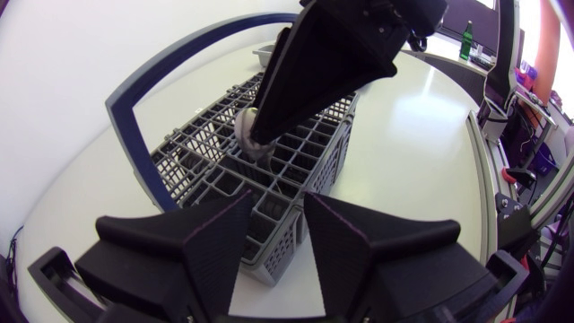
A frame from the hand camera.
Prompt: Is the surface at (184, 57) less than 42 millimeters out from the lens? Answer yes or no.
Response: No

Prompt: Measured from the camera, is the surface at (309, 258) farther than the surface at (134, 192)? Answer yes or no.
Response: No

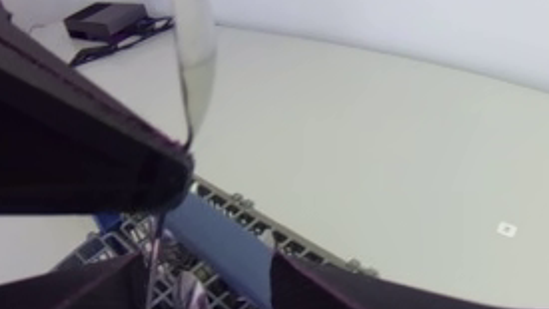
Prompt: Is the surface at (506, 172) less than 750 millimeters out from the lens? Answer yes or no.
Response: Yes

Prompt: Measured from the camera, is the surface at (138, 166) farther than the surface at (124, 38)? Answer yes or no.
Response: No

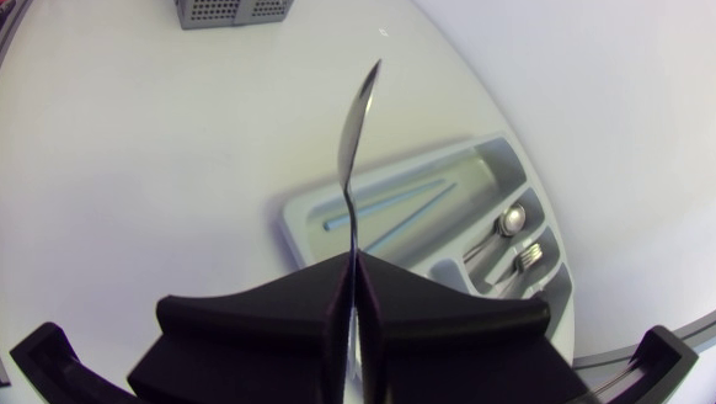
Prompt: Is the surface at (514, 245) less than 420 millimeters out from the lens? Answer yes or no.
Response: Yes

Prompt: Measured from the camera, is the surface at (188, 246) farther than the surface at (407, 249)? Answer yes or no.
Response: No

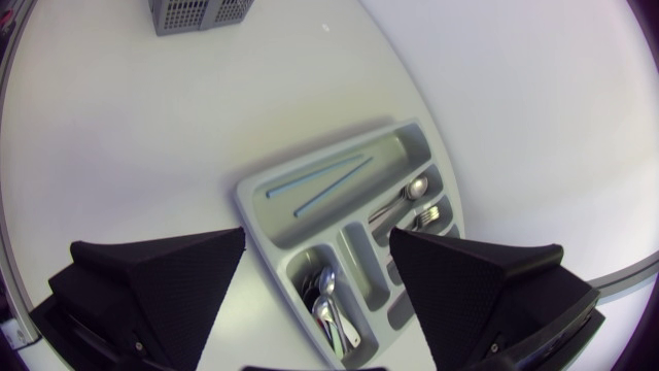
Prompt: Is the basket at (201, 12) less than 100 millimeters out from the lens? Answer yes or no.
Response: No

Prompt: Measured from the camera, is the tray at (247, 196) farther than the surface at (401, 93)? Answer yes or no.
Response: No

